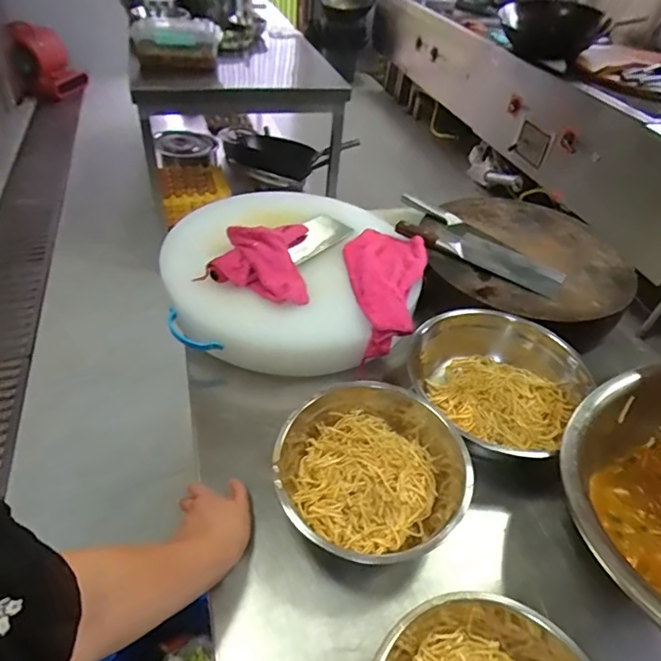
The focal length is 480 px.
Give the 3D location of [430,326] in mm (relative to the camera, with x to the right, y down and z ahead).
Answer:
(160, -7, 770)

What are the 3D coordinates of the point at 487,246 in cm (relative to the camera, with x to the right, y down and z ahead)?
(29.8, -16.0, 91.5)

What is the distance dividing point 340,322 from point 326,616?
15.85 inches

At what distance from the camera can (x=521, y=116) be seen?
7.285ft

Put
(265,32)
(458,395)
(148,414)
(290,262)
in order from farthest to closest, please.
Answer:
(265,32) → (148,414) → (290,262) → (458,395)

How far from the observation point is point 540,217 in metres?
1.064

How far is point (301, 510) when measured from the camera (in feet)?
1.877

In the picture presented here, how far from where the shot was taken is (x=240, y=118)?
254.9 cm

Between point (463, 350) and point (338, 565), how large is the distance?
38.7 centimetres

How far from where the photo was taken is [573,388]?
736mm

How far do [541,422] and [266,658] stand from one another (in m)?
0.475

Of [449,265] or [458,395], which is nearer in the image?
[458,395]

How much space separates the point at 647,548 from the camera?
55.8cm

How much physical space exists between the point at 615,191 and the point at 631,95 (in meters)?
0.440

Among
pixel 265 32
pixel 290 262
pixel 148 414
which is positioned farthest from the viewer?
pixel 265 32

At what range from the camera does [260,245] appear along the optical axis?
777 millimetres

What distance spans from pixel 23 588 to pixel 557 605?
564 millimetres

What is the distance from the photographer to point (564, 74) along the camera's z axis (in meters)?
2.304

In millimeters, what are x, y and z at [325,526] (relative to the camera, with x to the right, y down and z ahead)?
(-6, 230, 565)

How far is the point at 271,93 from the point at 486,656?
5.518 ft

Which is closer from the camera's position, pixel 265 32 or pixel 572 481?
pixel 572 481

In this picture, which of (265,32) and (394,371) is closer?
(394,371)

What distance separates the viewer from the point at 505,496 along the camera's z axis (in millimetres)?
652
